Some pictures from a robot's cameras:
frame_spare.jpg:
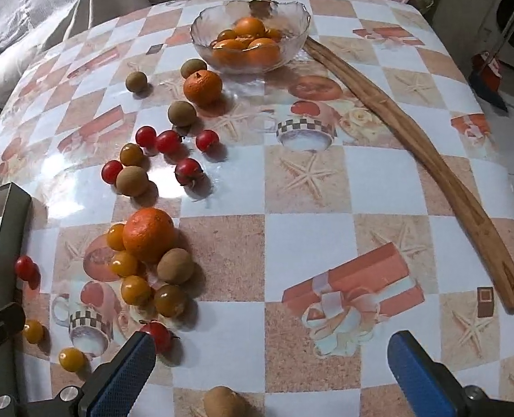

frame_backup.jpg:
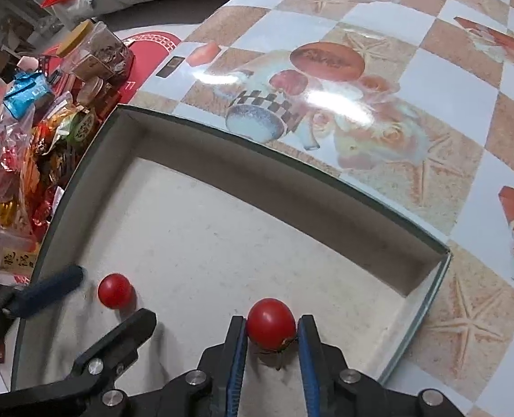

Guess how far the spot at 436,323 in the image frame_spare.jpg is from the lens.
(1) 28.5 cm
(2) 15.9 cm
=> 2
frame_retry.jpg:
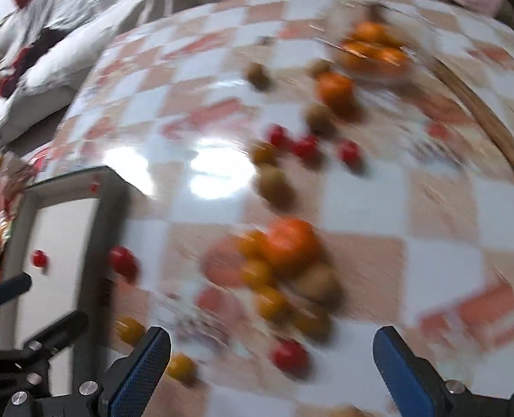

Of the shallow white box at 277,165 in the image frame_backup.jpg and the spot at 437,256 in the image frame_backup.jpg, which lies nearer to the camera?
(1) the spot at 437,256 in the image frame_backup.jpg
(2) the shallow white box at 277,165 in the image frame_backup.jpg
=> 1
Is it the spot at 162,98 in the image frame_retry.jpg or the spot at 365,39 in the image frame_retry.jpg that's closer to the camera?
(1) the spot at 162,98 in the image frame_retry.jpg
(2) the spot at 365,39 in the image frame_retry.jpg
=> 2
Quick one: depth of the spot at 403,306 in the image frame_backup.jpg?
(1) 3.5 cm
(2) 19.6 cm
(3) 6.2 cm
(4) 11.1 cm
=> 4
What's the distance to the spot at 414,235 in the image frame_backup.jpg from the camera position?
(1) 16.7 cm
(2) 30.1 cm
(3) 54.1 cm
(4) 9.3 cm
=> 4
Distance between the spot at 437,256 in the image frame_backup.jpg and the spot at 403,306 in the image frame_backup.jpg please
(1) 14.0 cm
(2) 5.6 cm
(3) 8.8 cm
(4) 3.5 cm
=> 4
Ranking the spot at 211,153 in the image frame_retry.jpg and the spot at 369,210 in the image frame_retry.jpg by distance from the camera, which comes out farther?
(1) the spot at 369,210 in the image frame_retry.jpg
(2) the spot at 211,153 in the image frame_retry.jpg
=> 2
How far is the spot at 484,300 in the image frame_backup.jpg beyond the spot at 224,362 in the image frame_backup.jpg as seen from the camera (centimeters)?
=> 2.0 cm
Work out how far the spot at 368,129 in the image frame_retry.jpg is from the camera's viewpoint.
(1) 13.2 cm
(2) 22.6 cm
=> 2
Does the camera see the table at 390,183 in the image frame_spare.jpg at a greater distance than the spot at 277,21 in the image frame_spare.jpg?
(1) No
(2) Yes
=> 1
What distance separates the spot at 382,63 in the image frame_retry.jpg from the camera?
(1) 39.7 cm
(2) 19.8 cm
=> 2
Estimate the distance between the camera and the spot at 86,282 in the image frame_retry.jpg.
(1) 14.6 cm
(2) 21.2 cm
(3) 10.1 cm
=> 2
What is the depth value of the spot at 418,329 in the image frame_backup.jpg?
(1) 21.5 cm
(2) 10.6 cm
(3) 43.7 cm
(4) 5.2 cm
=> 2
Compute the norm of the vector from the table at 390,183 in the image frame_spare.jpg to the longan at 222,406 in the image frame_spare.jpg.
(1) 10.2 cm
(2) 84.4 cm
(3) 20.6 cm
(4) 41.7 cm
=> 3
